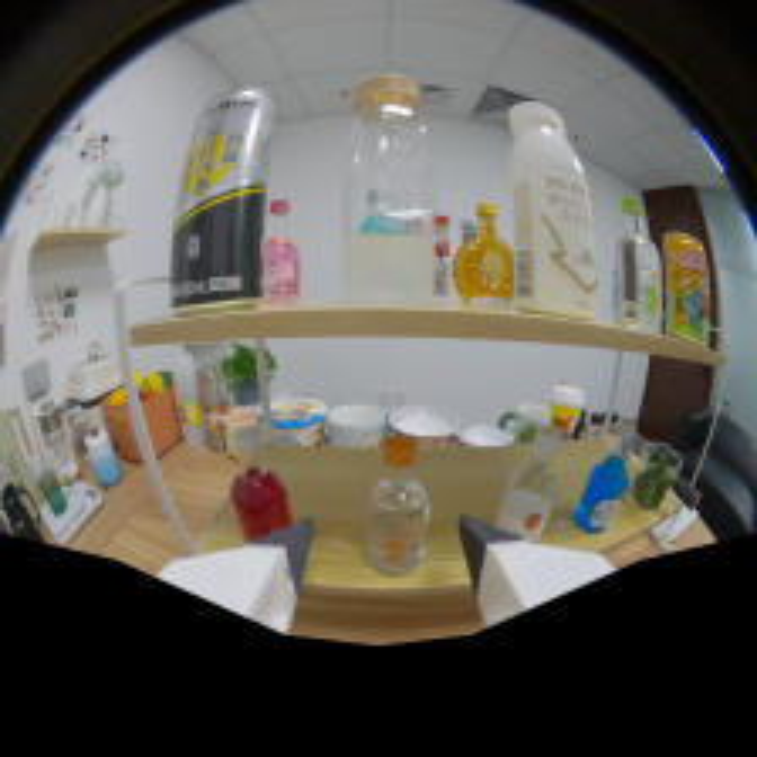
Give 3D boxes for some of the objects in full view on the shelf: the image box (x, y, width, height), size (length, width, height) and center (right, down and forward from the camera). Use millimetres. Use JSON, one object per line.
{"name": "clear bottle with orange cap", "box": [365, 436, 64, 139], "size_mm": [34, 18, 98], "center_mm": [13, 85, 162]}

